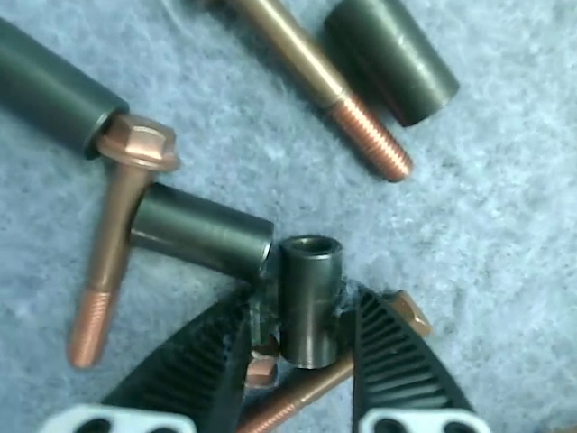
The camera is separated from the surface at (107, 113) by 3.7 in.
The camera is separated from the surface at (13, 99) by 3.7 in.
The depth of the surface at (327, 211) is 4.7 in.
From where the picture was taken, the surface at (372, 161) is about 4.4 in away.
